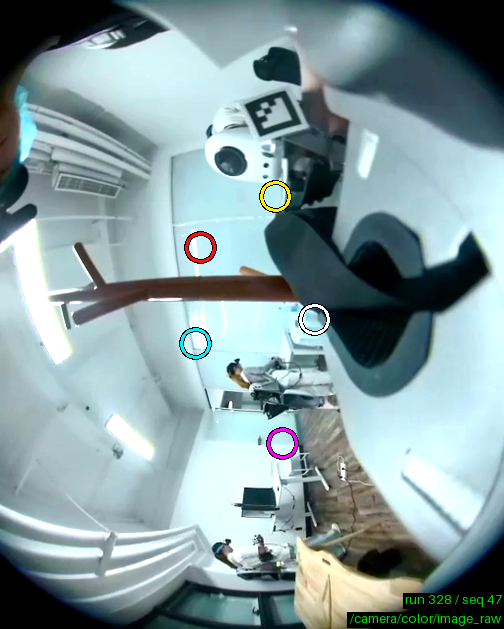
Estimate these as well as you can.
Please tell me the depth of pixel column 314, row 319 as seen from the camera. approx. 4.6ft
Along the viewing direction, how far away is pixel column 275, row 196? approx. 5.7ft
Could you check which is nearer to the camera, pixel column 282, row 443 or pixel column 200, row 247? pixel column 200, row 247
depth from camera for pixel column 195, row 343 approx. 9.0ft
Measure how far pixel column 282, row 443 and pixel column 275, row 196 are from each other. approx. 16.0ft
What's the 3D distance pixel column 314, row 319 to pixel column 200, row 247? approx. 6.2ft
